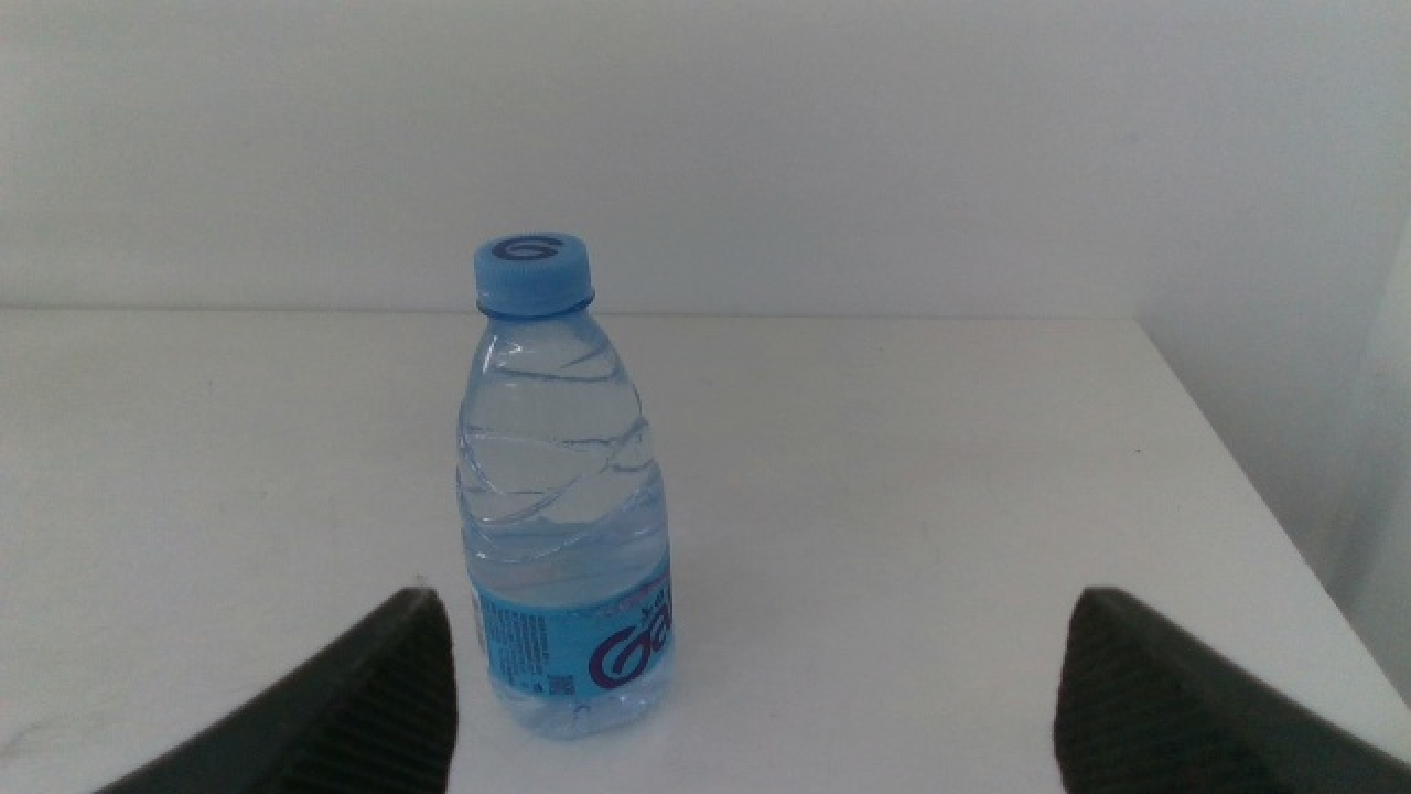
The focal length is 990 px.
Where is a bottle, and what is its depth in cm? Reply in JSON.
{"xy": [556, 473], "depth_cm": 28.3}
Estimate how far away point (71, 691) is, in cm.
35.5
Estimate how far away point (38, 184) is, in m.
0.64
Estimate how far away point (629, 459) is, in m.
0.30
